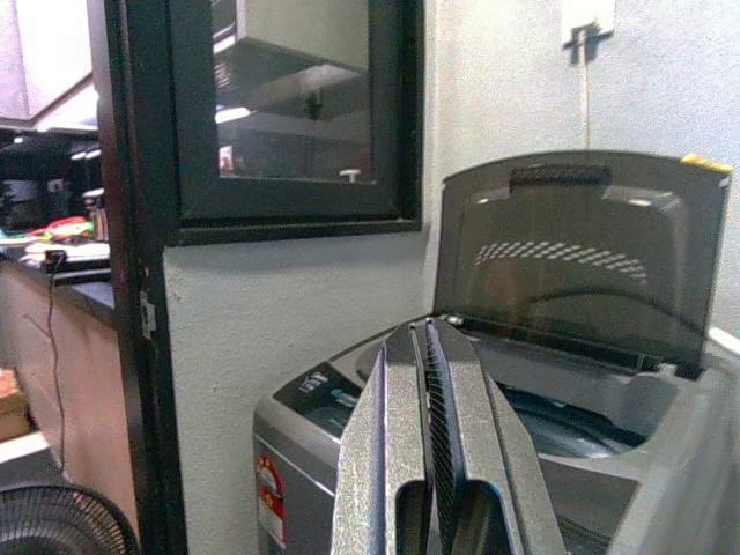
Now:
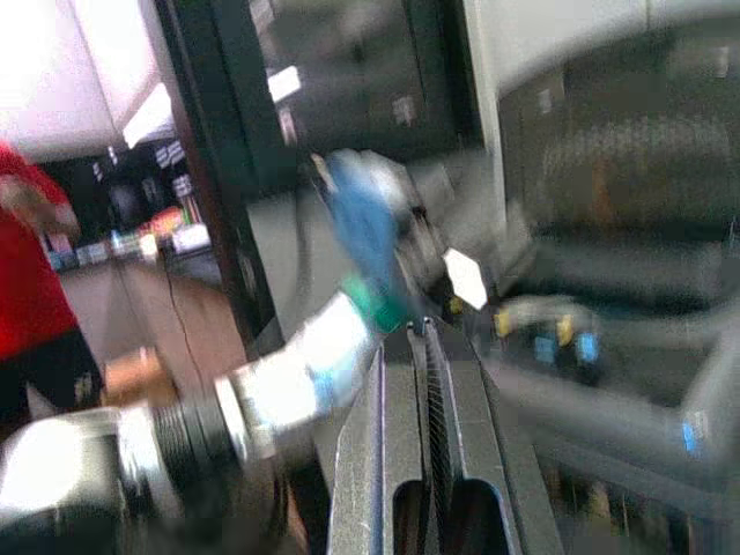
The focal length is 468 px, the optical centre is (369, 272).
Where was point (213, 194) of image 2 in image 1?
[126, 225]
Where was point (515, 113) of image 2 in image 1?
[457, 205]
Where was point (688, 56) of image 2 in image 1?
[620, 192]
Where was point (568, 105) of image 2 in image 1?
[508, 210]
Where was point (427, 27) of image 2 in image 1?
[385, 103]
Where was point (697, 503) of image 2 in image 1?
out of view
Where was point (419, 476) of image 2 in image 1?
on the gripper
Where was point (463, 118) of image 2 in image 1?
[405, 197]
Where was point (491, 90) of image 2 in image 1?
[436, 176]
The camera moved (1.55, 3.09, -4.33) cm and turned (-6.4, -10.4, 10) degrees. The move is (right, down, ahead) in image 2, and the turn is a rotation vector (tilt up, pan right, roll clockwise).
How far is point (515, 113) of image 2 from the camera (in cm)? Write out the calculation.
Same point in image 1: (457, 205)
Lens distortion: small
Corrected for the turn = (457, 205) rotated by (6.4, 10.4, -10) degrees = (533, 122)
Parallax in x = 533 - 515 = 18 px
Pixels from centre = 533 - 369 = 164 px
Depth = (focal length × move right - pixels from centre × move ahead) / parallax = (468 × 1.55 - 164 × (-4.33)) / 18 = (725.4 - (-710.12)) / 18 = 1435.52 / 18 = 79.8 cm
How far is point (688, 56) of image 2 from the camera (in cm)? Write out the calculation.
Same point in image 1: (620, 192)
Lens distortion: small
Corrected for the turn = (620, 192) rotated by (6.4, 10.4, -10) degrees = (727, 65)
Parallax in x = 727 - 688 = 39 px
Pixels from centre = 727 - 369 = 358 px
Depth = (focal length × move right - pixels from centre × move ahead) / parallax = (468 × 1.55 - 358 × (-4.33)) / 39 = (725.4 - (-1550.14)) / 39 = 2275.54 / 39 = 58.3 cm
